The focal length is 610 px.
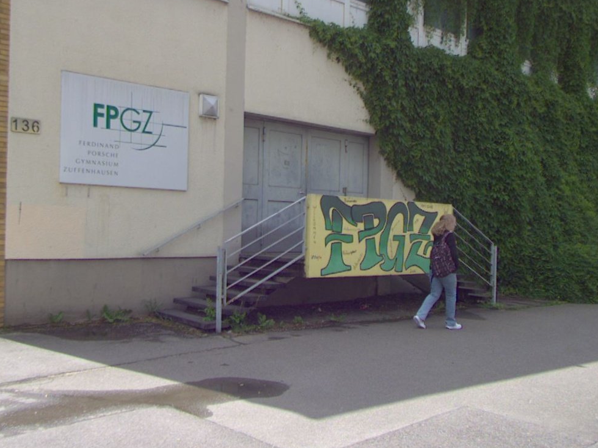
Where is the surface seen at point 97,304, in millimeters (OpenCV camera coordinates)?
(-2820, 1084, 8199)

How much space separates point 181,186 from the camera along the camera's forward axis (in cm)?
906

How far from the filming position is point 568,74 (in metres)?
17.1

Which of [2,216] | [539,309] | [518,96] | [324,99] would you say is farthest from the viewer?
[518,96]

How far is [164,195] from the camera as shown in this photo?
8883 millimetres

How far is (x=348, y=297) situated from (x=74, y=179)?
18.8 ft

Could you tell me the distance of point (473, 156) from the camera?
538 inches

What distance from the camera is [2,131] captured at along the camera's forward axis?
7254 millimetres

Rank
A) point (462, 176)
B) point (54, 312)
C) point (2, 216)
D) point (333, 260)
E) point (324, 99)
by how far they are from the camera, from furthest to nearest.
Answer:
point (462, 176) > point (324, 99) > point (333, 260) > point (54, 312) > point (2, 216)

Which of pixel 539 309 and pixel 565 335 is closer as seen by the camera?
pixel 565 335

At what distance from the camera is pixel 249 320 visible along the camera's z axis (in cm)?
872

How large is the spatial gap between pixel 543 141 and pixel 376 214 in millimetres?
7493

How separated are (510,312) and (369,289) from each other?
250cm

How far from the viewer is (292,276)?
29.9 ft

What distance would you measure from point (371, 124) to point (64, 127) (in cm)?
612

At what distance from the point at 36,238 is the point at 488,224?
9977 millimetres

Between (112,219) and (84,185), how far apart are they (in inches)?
23.9

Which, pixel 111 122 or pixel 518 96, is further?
pixel 518 96

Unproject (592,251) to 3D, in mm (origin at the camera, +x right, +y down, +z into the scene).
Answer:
(6621, 613, 14804)

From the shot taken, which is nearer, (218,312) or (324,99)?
(218,312)

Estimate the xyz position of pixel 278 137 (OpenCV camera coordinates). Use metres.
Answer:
(-0.38, -1.48, 10.79)

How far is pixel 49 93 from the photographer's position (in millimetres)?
7687

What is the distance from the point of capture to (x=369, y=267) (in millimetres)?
9534
